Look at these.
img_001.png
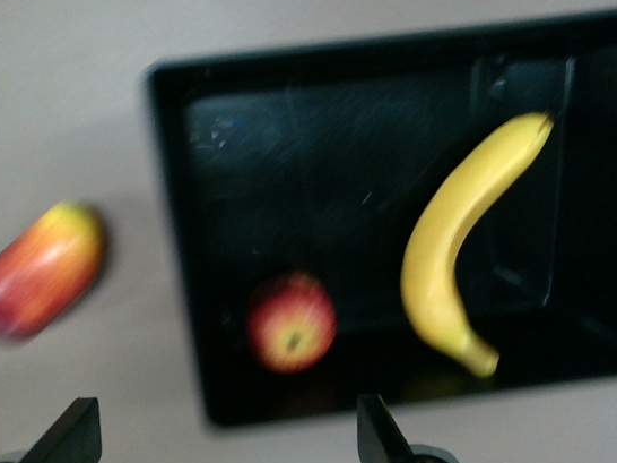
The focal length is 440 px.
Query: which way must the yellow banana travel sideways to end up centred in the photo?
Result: Left.
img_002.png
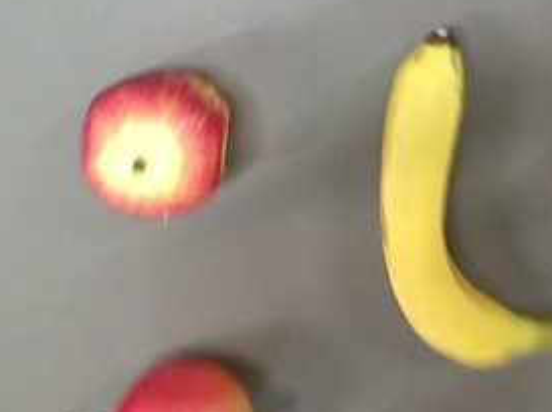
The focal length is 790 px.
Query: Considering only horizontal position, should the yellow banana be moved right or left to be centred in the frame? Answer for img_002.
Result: Left.
